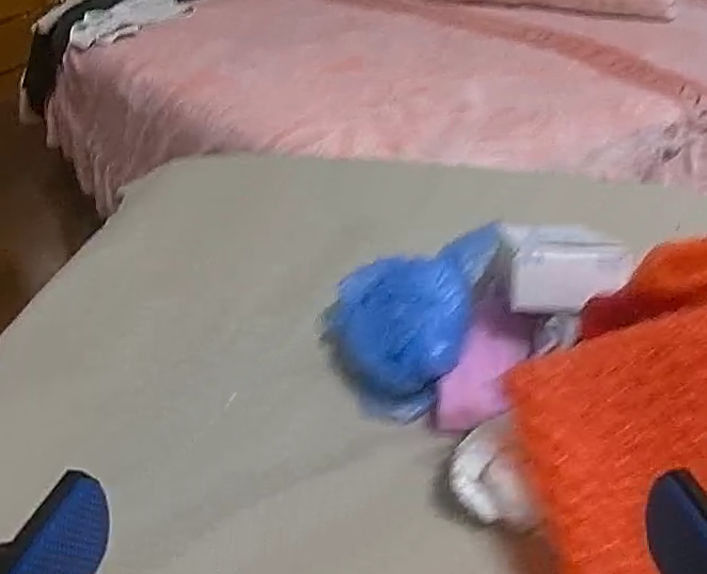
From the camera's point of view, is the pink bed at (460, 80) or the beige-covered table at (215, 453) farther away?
pink bed

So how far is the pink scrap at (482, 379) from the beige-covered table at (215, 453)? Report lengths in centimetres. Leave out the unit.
12.5

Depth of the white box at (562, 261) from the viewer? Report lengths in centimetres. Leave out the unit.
28.7

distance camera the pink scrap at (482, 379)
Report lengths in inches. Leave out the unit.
11.4

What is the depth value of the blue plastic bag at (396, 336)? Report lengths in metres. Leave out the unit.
0.293

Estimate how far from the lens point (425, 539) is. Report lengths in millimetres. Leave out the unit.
244

